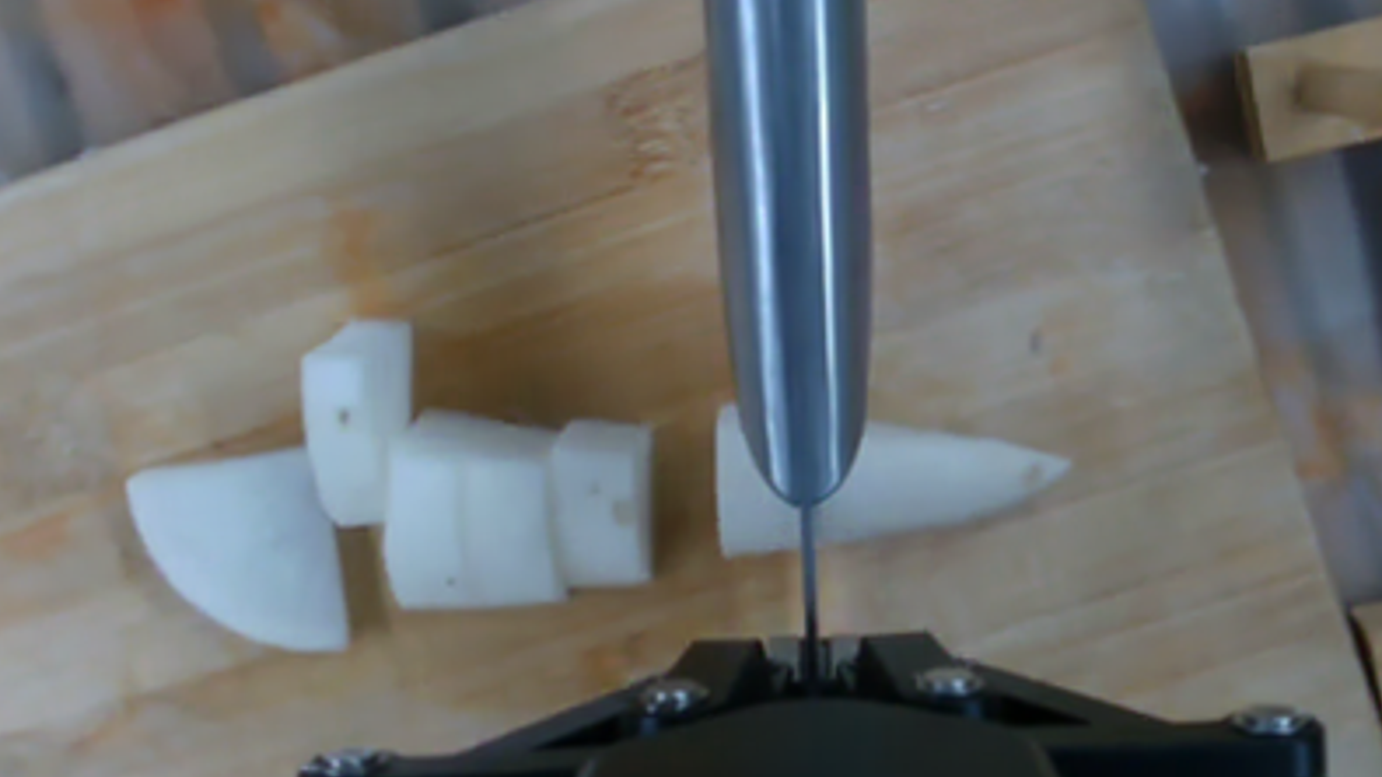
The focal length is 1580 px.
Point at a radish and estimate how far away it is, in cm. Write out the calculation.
Location: (239, 540)
Edges: (223, 458), (249, 638)
Apparent span = √((249 - 223)² + (638 - 458)²) = 182 px
Actual span ≈ 3.4 cm
Distance = focal length · actual span / apparent span = 1580 · 3.4 / 182 = 29.5 cm
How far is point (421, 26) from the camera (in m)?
0.310
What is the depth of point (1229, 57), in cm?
30.9
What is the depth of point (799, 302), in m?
0.172
